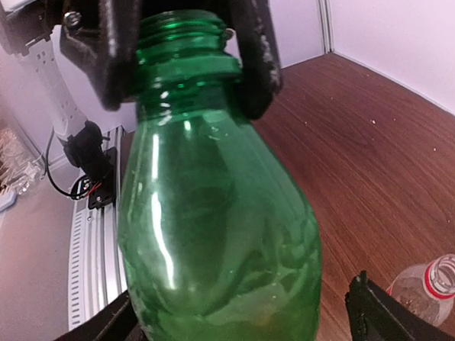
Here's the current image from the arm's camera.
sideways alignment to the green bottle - Left 0.007 meters
